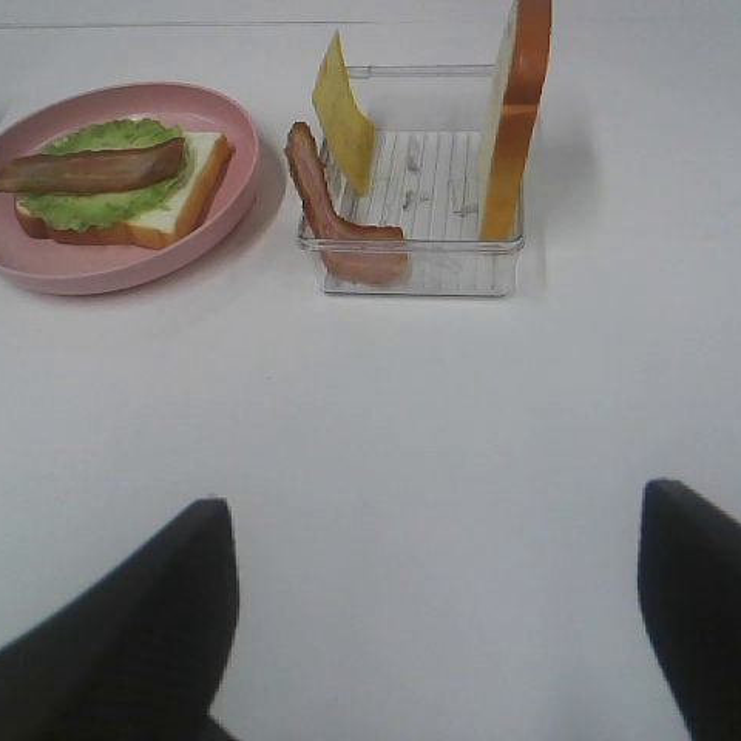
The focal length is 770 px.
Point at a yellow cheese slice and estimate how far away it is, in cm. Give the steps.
Position in the image: (351, 131)
Endpoints: (322, 61), (369, 183)
Size in pixels = √((369 − 322)² + (183 − 61)²) = 131 px
True size ≈ 9.0 cm
Distance from the camera = focal length × true size / size in pixels = 770 × 9.0 / 131 = 52.9 cm
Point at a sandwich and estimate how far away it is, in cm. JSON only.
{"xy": [124, 181], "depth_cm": 51.9}
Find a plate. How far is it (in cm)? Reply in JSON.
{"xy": [45, 266], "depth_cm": 50.4}
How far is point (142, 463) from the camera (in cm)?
41.1
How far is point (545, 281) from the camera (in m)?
0.480
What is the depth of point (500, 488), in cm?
38.8
